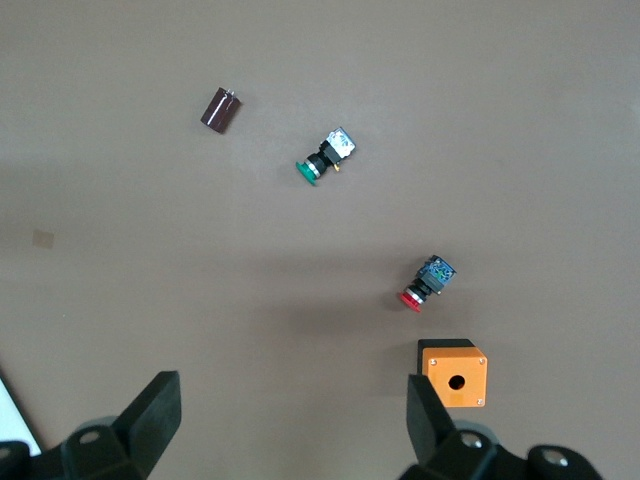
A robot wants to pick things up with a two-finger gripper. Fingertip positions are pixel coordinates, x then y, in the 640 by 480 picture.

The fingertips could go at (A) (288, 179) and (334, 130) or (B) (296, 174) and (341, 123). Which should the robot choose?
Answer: B

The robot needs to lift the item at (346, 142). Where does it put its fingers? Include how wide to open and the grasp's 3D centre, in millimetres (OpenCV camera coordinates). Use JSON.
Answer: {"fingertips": [[313, 141], [342, 176]], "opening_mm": 61, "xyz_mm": [7, -111, 522]}

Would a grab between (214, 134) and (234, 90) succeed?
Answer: Yes

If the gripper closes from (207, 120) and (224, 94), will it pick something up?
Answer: No

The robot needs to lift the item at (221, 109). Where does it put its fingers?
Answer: [[206, 101], [238, 122]]

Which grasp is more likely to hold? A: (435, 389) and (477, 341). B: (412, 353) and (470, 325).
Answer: A

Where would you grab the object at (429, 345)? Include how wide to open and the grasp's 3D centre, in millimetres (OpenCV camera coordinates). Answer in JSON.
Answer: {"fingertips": [[430, 382], [486, 349]], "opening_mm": 90, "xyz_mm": [189, 173, 535]}

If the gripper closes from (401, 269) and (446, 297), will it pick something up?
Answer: Yes

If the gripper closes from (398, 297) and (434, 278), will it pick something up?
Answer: No

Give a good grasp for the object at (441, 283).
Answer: [[399, 300], [447, 257]]

